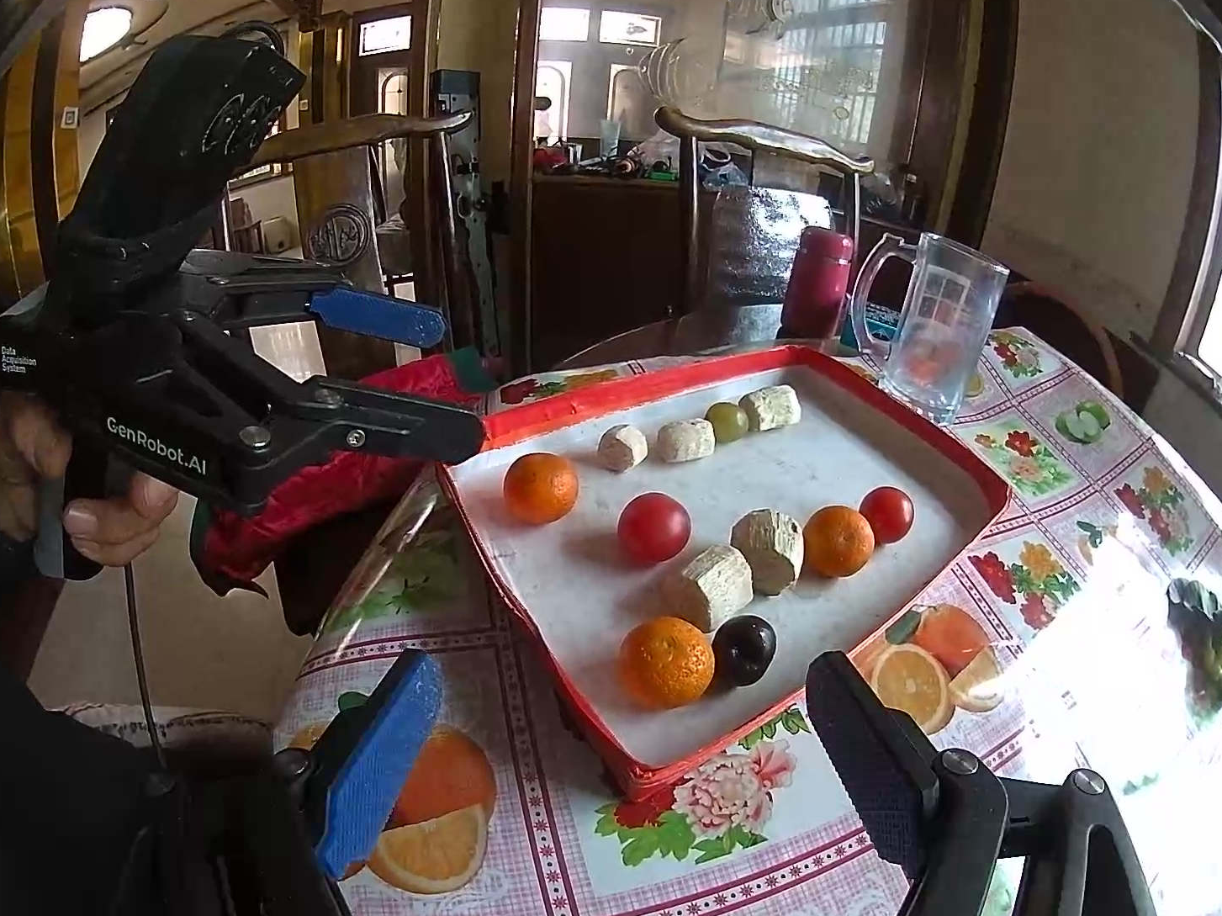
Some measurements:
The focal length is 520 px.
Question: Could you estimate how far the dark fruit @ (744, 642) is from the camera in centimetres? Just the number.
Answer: 18.4

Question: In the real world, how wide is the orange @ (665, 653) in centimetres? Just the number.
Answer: 3.3

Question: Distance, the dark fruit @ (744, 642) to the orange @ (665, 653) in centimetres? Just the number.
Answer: 3.2

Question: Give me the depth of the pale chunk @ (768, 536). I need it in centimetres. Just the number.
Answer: 21.5

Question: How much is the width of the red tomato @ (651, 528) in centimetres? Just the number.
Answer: 3.2

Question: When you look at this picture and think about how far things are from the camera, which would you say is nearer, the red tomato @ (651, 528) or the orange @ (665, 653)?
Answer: orange

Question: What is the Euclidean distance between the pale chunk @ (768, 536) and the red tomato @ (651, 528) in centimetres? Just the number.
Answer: 5.1

